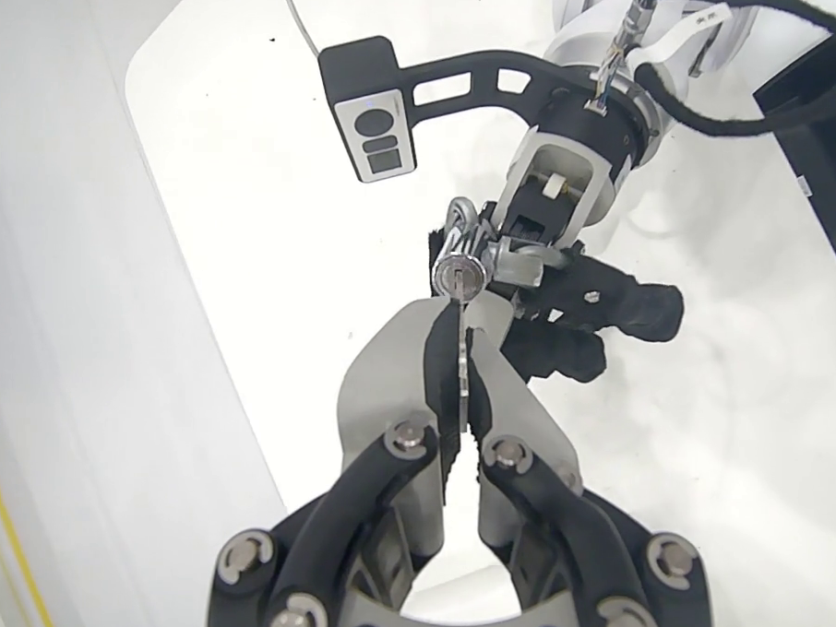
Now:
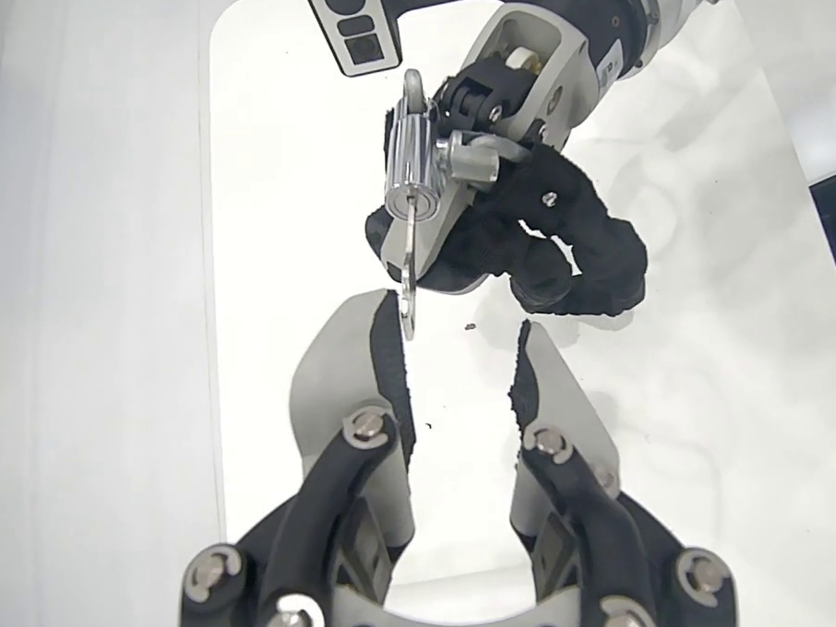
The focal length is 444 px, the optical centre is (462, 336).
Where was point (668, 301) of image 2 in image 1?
[653, 268]
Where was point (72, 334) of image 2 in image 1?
[97, 392]
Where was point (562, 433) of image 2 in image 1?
moved
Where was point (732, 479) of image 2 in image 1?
[744, 420]
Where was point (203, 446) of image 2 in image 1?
[255, 461]
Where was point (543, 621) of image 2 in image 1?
on the gripper
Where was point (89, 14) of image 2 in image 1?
out of view
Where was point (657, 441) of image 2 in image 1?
[669, 401]
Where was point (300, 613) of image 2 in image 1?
on the gripper
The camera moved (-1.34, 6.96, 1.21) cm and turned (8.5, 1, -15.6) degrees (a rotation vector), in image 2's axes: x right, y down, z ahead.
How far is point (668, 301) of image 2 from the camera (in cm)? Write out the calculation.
Same point in image 1: (653, 268)
Lens distortion: small
Without the rotation = (653, 268) rotated by (-8.5, -1, 15.6) degrees = (646, 386)
Parallax in y = 386 − 301 = 85 px
Pixels from centre = 386 − 336 = 50 px
Depth = (focal length × move down − pixels from centre × move ahead) ÷ parallax = (444 × 6.96 − 50 × 1.21) ÷ 85 = (3090.24 − 60.5) ÷ 85 = 3029.74 ÷ 85 = 35.6 cm
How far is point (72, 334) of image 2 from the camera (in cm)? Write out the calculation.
Same point in image 1: (97, 392)
Lens distortion: too large to triangulate
Depth ≈ 152.8 cm
